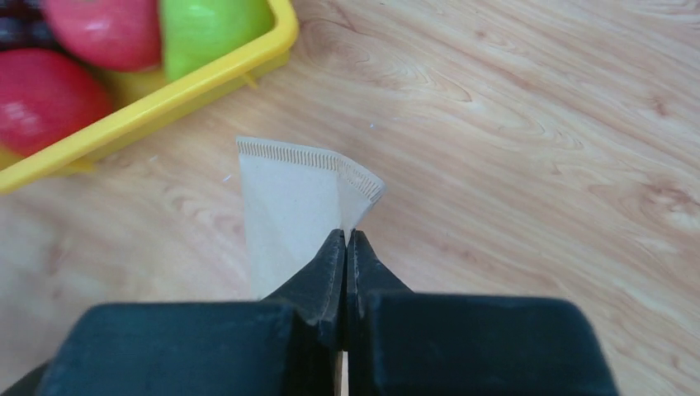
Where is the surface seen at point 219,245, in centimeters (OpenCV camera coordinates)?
(-10.3, 4.0, 28.8)

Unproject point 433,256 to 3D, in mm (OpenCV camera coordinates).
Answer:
(69, 48, 280)

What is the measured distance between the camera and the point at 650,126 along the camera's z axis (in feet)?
0.899

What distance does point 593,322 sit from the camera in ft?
0.896

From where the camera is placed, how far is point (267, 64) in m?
0.268

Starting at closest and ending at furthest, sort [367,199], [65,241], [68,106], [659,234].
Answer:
[367,199], [68,106], [659,234], [65,241]

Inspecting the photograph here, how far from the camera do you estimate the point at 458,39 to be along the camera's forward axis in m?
0.282

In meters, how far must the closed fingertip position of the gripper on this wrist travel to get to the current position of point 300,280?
0.059

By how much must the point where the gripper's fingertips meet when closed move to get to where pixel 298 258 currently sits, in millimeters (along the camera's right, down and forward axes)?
(-17, 12, 20)

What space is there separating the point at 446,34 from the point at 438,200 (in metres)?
0.133

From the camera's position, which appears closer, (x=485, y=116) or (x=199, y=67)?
(x=199, y=67)

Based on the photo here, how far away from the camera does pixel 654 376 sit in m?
0.270

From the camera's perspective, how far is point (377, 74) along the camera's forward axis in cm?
28.5

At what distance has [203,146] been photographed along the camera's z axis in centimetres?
29.0

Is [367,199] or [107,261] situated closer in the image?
[367,199]

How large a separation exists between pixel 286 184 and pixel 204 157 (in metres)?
0.157

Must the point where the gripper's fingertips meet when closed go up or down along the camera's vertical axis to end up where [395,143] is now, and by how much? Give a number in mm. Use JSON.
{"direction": "up", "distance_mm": 59}

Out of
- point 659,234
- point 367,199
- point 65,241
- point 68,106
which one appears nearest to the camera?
point 367,199

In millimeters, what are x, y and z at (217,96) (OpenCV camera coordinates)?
(-102, -79, 280)

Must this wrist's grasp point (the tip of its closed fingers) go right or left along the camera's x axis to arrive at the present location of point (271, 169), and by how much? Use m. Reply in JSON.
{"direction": "left", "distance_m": 0.029}

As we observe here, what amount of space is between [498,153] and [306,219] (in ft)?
0.611

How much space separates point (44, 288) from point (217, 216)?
16.0cm

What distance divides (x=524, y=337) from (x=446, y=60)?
286mm

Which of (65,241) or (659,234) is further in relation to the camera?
(65,241)

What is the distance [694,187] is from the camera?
27.2 cm

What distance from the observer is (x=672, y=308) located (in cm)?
27.0

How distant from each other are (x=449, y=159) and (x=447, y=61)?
0.079 metres
